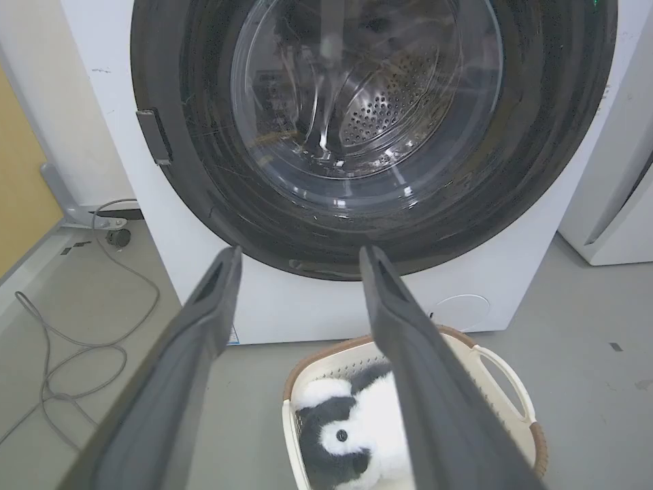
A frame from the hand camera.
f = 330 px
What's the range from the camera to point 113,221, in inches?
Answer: I'd estimate 38.5 in.
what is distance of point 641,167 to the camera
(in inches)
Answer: Somewhere near 26.4 in.
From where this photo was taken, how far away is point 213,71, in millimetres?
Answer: Roughly 342 mm.
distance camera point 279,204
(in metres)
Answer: Around 0.450 m.
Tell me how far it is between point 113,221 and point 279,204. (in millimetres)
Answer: My estimate is 796 mm.
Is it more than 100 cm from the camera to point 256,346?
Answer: Nope
